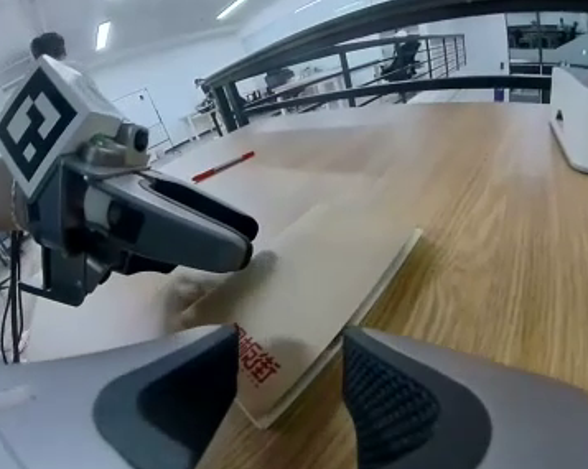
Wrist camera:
Prompt: Quick one: depth of the surface at (455, 285) (inches)? Digits only.
Response: 5.6

Prompt: Given the surface at (210, 147) and the surface at (366, 28), return the one farther from the camera.
Response: surface at (210, 147)

Prompt: Need the closer of the surface at (335, 242) and the surface at (83, 165) to the camera.
Response: surface at (83, 165)

Prompt: Compute the norm of the vector from the surface at (366, 28) to the surface at (210, 147). Report lengths in inches. Digits only.
Response: 23.6

Prompt: Which of the surface at (249, 431) or the surface at (363, 394) is the shorter distance from the camera?
Response: surface at (363, 394)

